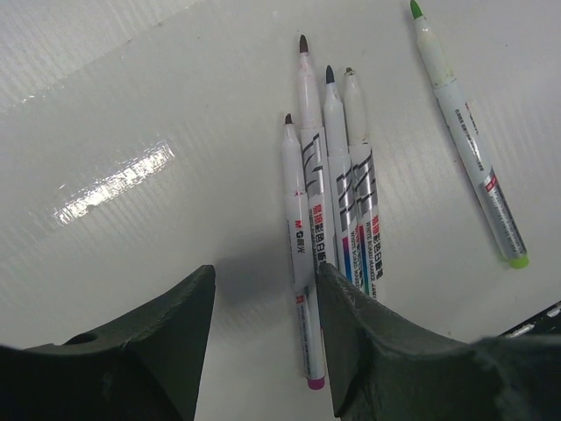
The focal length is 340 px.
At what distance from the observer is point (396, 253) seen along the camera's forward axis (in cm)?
16.5

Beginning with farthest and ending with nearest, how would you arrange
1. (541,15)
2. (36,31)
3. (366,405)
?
1. (541,15)
2. (36,31)
3. (366,405)

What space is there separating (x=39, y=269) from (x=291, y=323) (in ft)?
0.376

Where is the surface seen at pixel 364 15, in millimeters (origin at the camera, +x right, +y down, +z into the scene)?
(32, -80, 136)

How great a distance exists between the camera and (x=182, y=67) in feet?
0.434

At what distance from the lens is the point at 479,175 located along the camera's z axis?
154mm

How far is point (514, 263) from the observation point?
0.168 meters

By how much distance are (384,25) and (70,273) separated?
0.168 metres

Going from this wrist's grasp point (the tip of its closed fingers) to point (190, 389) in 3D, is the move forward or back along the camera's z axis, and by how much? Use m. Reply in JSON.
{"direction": "back", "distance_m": 0.045}

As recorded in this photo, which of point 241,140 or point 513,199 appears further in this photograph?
point 513,199

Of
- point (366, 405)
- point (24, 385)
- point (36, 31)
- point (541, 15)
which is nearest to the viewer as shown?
point (24, 385)

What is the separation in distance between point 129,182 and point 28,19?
0.217ft

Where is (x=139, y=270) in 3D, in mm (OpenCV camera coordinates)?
(-64, 25, 150)

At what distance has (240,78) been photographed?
136 millimetres

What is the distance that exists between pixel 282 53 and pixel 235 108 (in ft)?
0.094

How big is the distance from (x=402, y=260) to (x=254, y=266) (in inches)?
2.84

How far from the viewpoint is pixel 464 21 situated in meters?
0.142

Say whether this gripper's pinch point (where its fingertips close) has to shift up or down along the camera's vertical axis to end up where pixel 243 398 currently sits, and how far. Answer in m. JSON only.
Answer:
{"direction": "down", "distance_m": 0.070}

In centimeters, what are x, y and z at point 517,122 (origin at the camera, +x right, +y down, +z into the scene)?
(10.8, -4.2, 15.7)

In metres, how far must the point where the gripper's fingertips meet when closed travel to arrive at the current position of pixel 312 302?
0.029

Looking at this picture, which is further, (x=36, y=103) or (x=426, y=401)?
(x=36, y=103)

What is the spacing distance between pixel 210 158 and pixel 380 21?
8.9 cm

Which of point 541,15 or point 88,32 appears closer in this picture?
point 88,32

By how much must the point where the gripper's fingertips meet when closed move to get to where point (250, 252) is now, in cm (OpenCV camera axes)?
(-0.8, -0.7, 0.6)

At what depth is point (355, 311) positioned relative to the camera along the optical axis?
3.69 inches

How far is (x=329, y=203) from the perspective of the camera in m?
0.147

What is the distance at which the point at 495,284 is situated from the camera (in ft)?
0.583
